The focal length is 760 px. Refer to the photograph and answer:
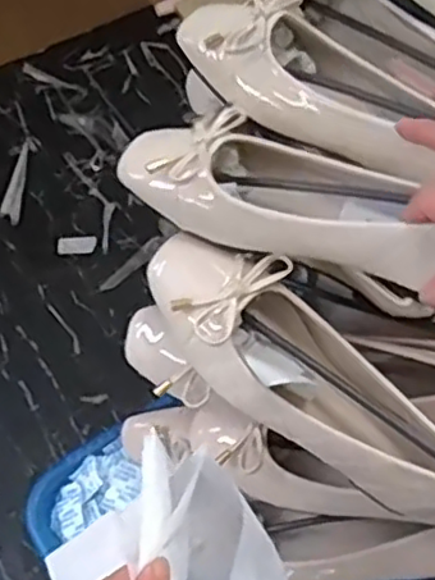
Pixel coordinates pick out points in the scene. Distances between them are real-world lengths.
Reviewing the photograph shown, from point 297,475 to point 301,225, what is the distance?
19.4 cm

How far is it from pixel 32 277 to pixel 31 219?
0.077 m

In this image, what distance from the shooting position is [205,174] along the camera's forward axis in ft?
1.493

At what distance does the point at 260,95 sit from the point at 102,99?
486mm

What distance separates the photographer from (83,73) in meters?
0.976

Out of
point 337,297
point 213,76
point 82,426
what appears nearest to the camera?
point 213,76

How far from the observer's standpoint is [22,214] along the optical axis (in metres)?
0.893

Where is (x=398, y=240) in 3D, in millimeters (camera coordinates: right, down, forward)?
(102, -28, 425)

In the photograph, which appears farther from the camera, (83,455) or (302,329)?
(83,455)

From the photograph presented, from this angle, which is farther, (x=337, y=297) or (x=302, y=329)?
(x=337, y=297)

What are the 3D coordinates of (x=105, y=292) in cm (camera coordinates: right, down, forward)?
(-12.0, 0.3, 84.0)

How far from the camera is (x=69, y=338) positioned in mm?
815

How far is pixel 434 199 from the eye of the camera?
0.405 meters

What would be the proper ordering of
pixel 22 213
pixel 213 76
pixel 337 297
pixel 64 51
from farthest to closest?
pixel 64 51
pixel 22 213
pixel 337 297
pixel 213 76

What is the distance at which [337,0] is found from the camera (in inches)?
21.72

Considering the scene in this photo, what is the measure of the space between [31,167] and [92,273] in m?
0.170

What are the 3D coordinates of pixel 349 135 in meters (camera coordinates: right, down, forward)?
(0.084, -0.098, 0.477)

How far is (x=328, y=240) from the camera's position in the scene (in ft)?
1.472

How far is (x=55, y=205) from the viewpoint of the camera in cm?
89.6

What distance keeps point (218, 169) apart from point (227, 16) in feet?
0.340

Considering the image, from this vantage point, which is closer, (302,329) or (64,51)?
(302,329)

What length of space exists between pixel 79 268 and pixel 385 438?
456mm

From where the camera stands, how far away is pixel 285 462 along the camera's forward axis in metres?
0.546
